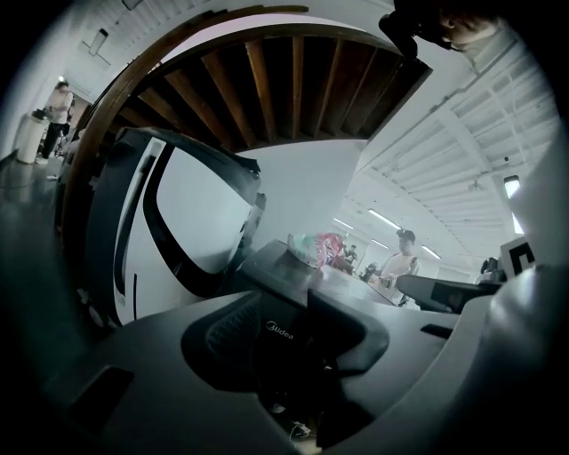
### what's the gap in depth from the point at <184, 190> to the point at <284, 167>
Answer in metres. A rough figure will do. Leave out the unit.
1.4

### From this vantage point, how far off is the Midea logo at <280, 334> in metres? A rough figure will do. Leave out the unit.
0.2

### Say the depth of the point at <276, 172>. Answer in metres. A rough figure will do. Leave out the unit.
1.8

### Guess how far the point at <293, 167> is from the lens. Answer in metres. A rough figure will do. Leave out the unit.
1.8

### I'm wondering how far the Midea logo at <280, 334> is from the point at <319, 263>. Answer in metres. A rough figure will do. Leave out the unit.
0.4

### Quick one: depth of the point at <319, 135> in metres? A rough figure will do. Leave out the unit.
1.7

